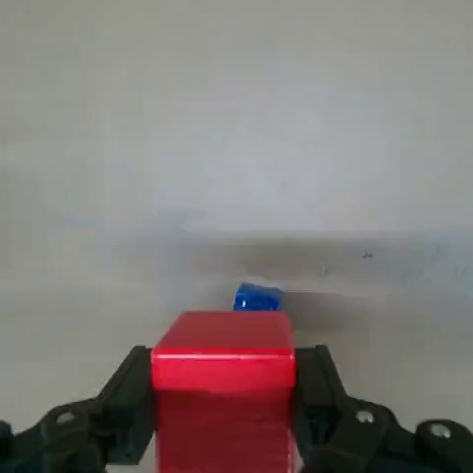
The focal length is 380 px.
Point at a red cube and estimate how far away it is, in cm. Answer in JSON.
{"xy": [224, 384], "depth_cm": 12.4}
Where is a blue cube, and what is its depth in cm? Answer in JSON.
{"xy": [256, 297], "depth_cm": 26.9}
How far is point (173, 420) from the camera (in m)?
0.126
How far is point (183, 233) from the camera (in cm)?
30.1
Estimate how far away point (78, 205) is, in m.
0.305
